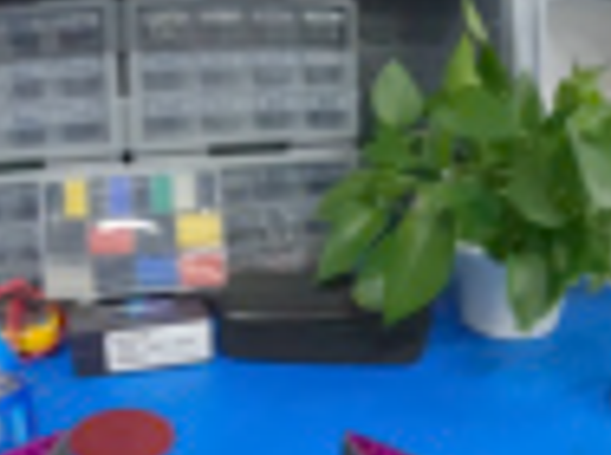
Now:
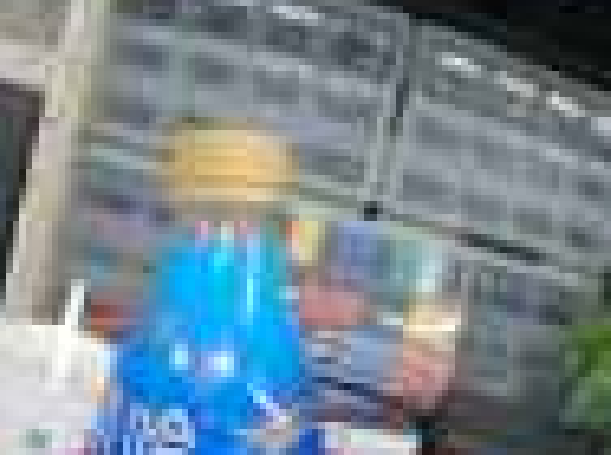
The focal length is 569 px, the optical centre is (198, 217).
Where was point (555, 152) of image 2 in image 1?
[274, 57]
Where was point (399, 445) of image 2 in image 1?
[195, 329]
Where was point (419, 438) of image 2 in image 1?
[211, 320]
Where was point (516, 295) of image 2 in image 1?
[277, 181]
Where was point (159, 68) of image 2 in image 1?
out of view
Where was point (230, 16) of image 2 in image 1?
out of view
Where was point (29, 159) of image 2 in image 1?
out of view
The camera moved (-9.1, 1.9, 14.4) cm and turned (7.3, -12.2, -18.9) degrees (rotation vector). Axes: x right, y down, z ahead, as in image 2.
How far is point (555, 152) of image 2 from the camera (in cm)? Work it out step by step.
In image 1: (274, 57)
Lens distortion: too large to triangulate
Estimated depth ≈ 48.7 cm
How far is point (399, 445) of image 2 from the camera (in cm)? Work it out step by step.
In image 1: (195, 329)
Lens distortion: too large to triangulate
Estimated depth ≈ 39.3 cm
